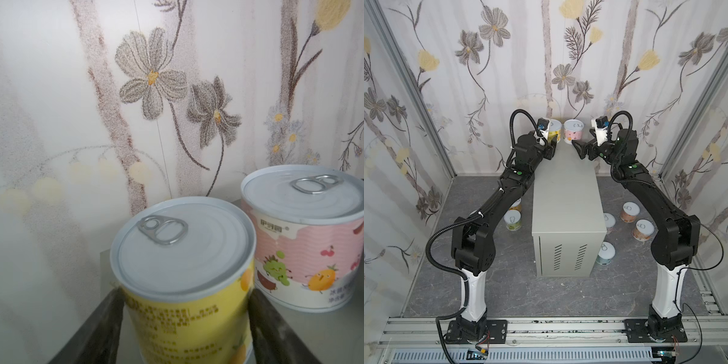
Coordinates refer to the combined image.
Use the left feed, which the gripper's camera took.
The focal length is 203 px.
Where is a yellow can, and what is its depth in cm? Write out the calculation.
Position in the image: (182, 252)
Opposite edges: (117, 280), (253, 280)
Size in the image = 253 - 117 = 136 px
True size ~ 5.9 cm
Depth = focal length * true size / size in the image = 203 * 5.9 / 136 = 8.8 cm
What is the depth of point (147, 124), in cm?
28.3
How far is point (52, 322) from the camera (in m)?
0.31
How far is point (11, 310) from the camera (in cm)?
27.9
